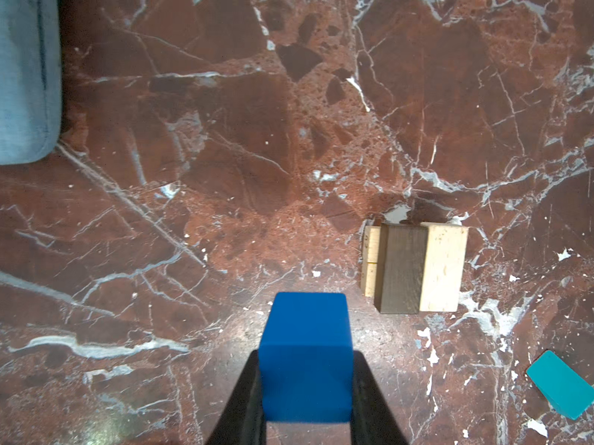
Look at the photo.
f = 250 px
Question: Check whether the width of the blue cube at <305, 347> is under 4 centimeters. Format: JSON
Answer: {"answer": true}

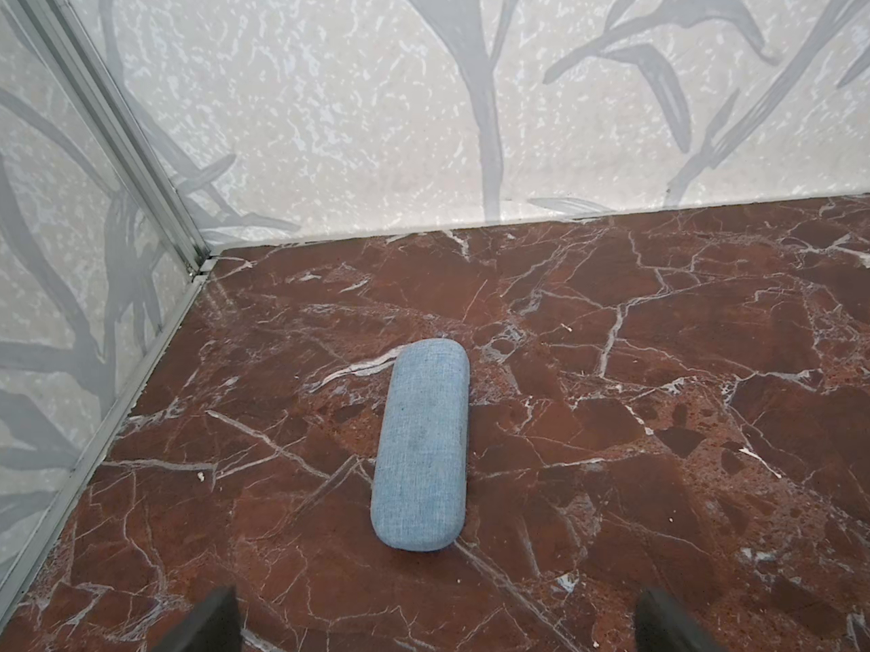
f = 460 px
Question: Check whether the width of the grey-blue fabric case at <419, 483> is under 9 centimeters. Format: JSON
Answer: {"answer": true}

